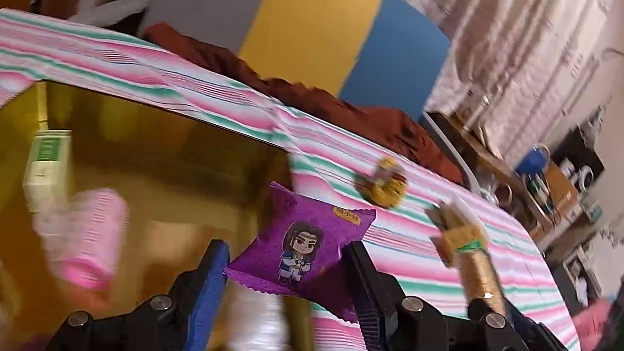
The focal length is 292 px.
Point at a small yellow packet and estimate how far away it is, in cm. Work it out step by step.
Pixel: (385, 184)
Opposite edges: (372, 174), (405, 195)
Size in the image = √((405 − 372)² + (195 − 174)²) = 39 px
Physical size ≈ 5.2 cm
Depth = focal length × physical size / size in the image = 292 × 5.2 / 39 = 38.9 cm
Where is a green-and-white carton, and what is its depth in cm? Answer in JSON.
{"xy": [45, 165], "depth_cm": 16.8}
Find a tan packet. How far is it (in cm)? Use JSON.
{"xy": [460, 236], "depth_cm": 36.8}
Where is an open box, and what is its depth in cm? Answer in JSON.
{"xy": [174, 142], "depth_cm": 26.8}
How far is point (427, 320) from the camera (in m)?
0.065
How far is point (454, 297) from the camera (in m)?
0.308
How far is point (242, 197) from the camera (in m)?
0.286
